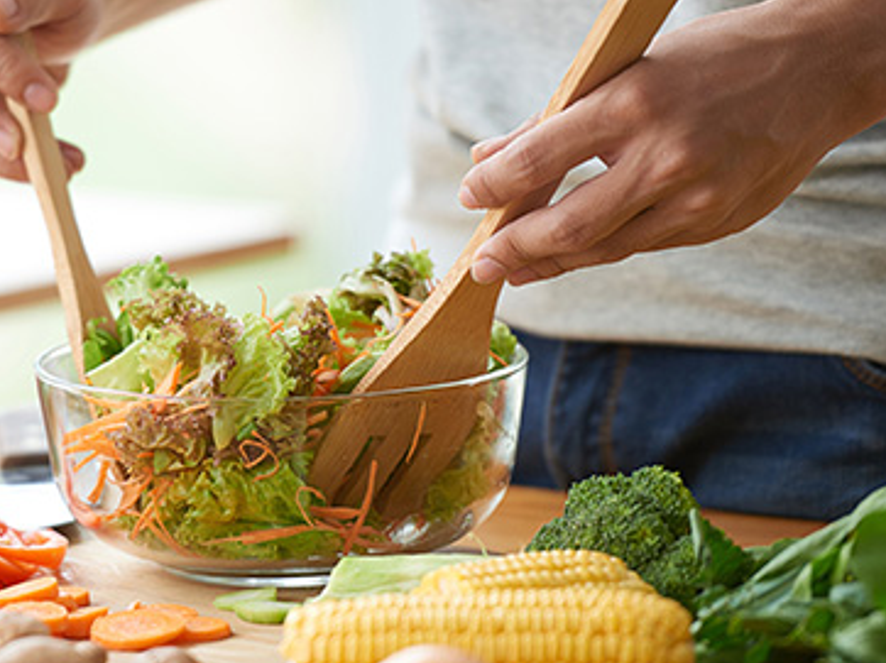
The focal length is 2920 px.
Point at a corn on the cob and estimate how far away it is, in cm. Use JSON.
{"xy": [512, 639], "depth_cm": 108.3}
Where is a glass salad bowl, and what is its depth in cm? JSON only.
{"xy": [258, 473], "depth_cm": 126.8}
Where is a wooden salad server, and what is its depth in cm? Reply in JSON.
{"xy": [458, 304], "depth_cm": 127.7}
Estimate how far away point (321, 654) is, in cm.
109.4
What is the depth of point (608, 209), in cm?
124.1
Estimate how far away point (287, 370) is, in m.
1.27
